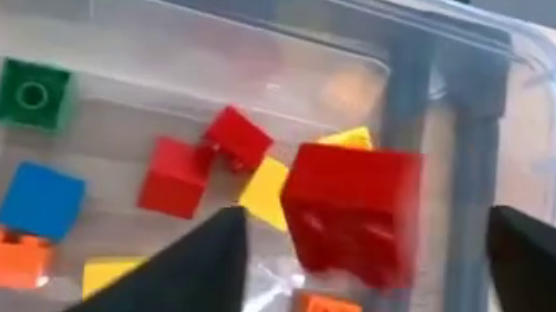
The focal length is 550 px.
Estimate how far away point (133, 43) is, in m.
0.311
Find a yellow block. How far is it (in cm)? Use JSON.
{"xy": [261, 198], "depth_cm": 29.2}
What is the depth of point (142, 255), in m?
0.298
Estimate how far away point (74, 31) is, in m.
0.302
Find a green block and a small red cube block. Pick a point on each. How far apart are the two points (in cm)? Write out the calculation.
Green block: pixel (36, 90), depth ≈ 27.3 cm
Small red cube block: pixel (179, 172), depth ≈ 29.1 cm
Difference in the image plane ≈ 8.0 cm
Depth difference = 29.1 - 27.3 = 1.8 cm
Straight-line distance = √(difference in the image plane² + depth difference²) = √(8.0² + 1.8²) = 8.2 cm
